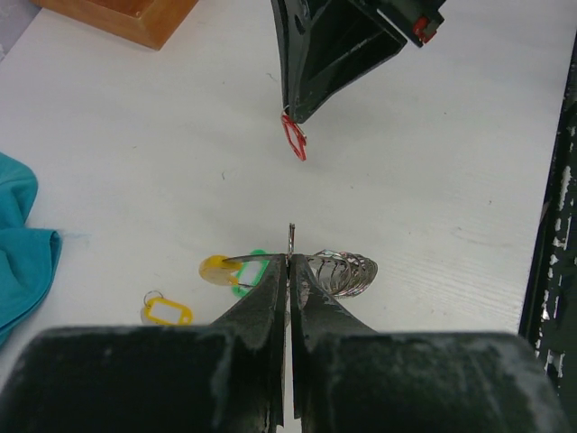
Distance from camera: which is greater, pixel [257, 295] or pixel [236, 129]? Pixel [236, 129].
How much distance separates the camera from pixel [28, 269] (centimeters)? Roughly 36.0 centimeters.
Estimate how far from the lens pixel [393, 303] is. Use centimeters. Roughly 31.0 centimeters.
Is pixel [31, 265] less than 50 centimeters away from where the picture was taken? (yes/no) Yes.
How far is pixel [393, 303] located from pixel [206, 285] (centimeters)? Roughly 17.5 centimeters.
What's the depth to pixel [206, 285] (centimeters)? Roughly 33.8 centimeters.
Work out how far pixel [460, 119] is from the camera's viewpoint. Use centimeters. Roughly 36.2 centimeters.
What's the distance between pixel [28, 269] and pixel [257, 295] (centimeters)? Roughly 37.4 centimeters.
